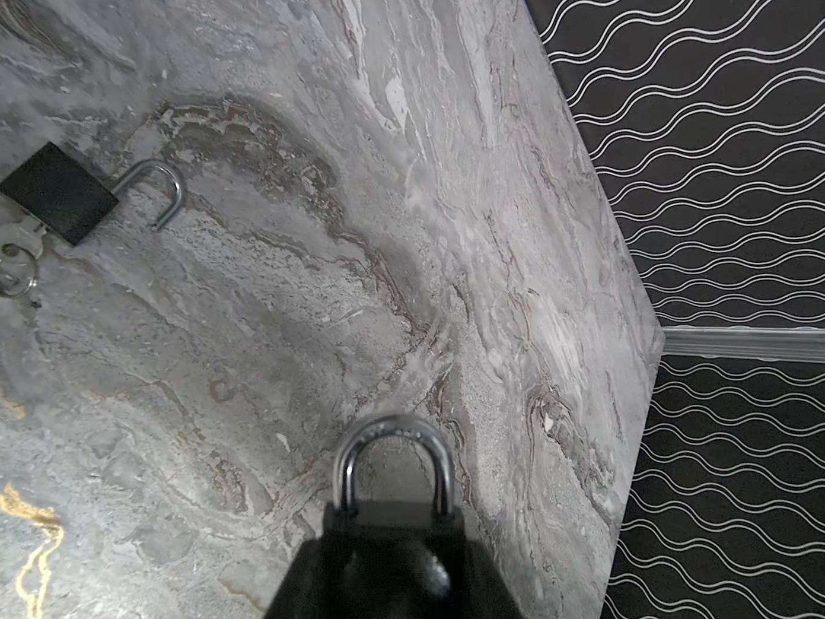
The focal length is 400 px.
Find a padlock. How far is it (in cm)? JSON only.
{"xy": [391, 545], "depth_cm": 8.1}
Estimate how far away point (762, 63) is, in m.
0.405
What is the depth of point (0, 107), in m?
0.166
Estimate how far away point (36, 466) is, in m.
0.177
